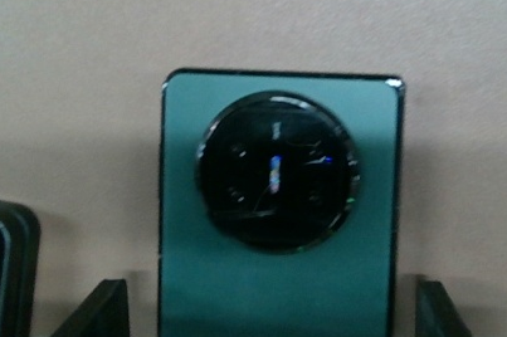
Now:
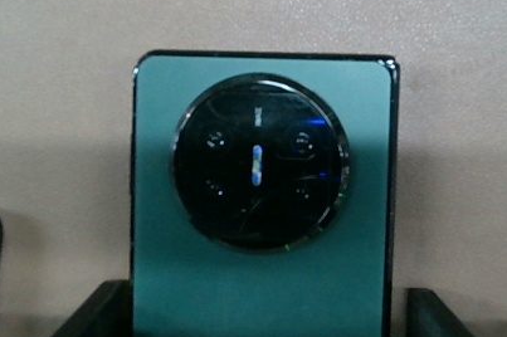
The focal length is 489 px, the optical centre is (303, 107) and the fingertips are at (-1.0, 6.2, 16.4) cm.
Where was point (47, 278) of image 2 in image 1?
[80, 272]
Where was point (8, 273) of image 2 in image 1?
[45, 267]
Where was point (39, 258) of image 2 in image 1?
[73, 254]
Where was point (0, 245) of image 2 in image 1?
[38, 242]
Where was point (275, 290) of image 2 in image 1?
[290, 287]
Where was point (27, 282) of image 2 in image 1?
[62, 275]
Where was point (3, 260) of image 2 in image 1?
[40, 256]
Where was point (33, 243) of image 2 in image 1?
[68, 241]
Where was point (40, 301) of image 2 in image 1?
[75, 291]
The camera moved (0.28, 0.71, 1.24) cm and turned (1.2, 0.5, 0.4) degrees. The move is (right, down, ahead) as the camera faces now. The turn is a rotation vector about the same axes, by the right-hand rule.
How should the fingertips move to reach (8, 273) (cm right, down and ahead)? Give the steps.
Same point in image 1: (45, 267)
Lens distortion: small
Without the rotation = (45, 267) rotated by (-1.2, -0.5, -0.4) degrees = (39, 281)
Shift in x = 39 - 8 = 31 px
Pixels from centre = 39 - 303 = -264 px
Depth = (focal length * move right - pixels from centre * move ahead) / shift = (489 * 0.28 - (-264) * 1.24) / 31 = (136.92 - (-327.36)) / 31 = 464.28 / 31 = 15.0 cm
Right of the camera ≈ -9.2 cm
Down from the camera ≈ 5.2 cm
From the fingertips = (right, down, depth) - fingertips = (-9.2, 5.2, 15.0) - (-1.0, 6.2, 16.4) = (-8.2, -1.0, -1.4) cm
Between the fingers? no
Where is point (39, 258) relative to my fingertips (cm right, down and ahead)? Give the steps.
Same point in image 1: (73, 254)
Lens distortion: small
Without the rotation = (73, 254) rotated by (-1.2, -0.5, -0.4) degrees = (67, 268)
Shift in x = 67 - 39 = 28 px
Pixels from centre = 67 - 303 = -236 px
Depth = (focal length * move right - pixels from centre * move ahead) / shift = (489 * 0.28 - (-236) * 1.24) / 28 = (136.92 - (-292.64)) / 28 = 429.56 / 28 = 15.3 cm
Right of the camera = (x - centre x) * depth / focal length = (39 - 303) * 15.3 / 489 = -8.3 cm
Down from the camera = (y - centre y) * depth / focal length = (258 - 107) * 15.3 / 489 = 4.7 cm
From the fingertips = (right, down, depth) - fingertips = (-8.3, 4.7, 15.3) - (-1.0, 6.2, 16.4) = (-7.3, -1.5, -1.1) cm
Between the fingers? no
